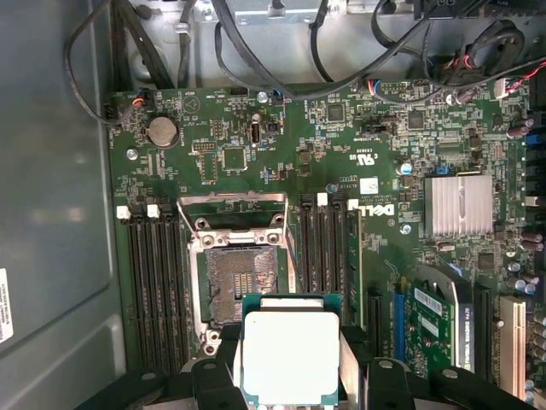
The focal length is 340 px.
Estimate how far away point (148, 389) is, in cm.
9.4
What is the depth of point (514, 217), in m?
0.25
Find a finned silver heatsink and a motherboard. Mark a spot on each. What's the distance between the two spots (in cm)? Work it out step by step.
Finned silver heatsink: at (459, 201), depth ≈ 23.9 cm
Motherboard: at (387, 207), depth ≈ 24.9 cm
Gap in the image plane ≈ 4.8 cm
Depth gap = 24.9 − 23.9 = 1.0 cm
Total distance = √(gap in the image plane² + depth gap²) = √(4.8² + 1.0²) = 4.9 cm
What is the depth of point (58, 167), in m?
0.18
